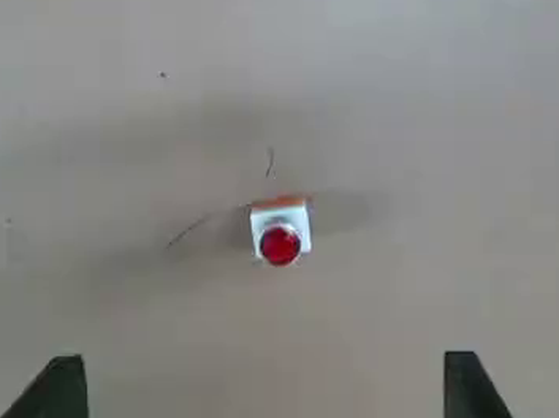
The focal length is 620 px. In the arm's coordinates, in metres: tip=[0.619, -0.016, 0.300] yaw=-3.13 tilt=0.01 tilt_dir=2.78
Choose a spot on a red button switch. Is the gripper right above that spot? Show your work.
Red button switch: at (279, 233)
Where the gripper would land: (291, 170)
Gap right in the image ~ -0.005 m
Gap up in the image ~ -0.026 m
Image right, in the arm's axes = (cos(yaw), sin(yaw)) = (cos(-3.13), sin(-3.13)) = (-1.000, -0.012)
Image up, in the arm's axes = (-sin(yaw), cos(yaw)) = (0.012, -1.000)
Move = gap right * image right + gap up * image up = -0.005 * (-1.000, -0.012) + (-0.026) * (0.012, -1.000) = (0.005, 0.026) m
Target = tip + move = (0.619, -0.016) + (0.005, 0.026) = (0.624, 0.010) m
Distance to move = sqrt(0.005**2 + 0.026**2) = 0.026 m
Lined up (within 0.02 m)? 0.026 >= 0.02, so no
